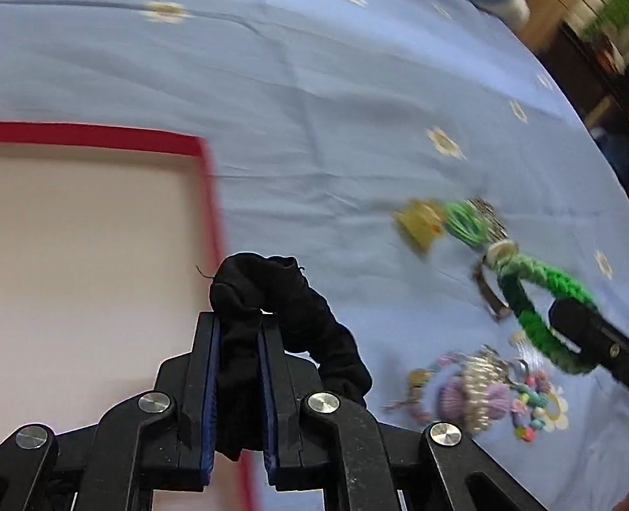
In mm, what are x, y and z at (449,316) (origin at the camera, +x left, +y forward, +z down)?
(-106, 297, 48)

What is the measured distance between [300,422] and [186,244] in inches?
6.68

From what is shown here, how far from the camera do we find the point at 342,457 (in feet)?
0.222

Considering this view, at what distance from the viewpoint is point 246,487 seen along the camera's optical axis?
0.155 metres

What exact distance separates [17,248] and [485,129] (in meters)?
0.542

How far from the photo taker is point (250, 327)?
11.9cm

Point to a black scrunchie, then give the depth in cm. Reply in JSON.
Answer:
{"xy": [287, 310], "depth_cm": 12.5}

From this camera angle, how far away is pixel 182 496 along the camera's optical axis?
160 millimetres

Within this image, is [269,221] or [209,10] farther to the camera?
[209,10]

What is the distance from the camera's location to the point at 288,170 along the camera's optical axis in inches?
11.62

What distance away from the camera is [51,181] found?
20.4cm

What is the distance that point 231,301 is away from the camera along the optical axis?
11.9 centimetres

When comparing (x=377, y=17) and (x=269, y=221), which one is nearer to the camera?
(x=269, y=221)

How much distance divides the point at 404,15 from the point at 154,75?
1.648 ft

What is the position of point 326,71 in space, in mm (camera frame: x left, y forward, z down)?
(-18, 382, -186)

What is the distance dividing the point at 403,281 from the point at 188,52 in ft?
0.870

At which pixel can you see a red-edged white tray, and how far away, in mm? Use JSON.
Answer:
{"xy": [212, 212], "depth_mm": 217}

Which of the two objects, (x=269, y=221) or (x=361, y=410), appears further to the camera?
(x=269, y=221)

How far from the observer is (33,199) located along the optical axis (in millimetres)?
193
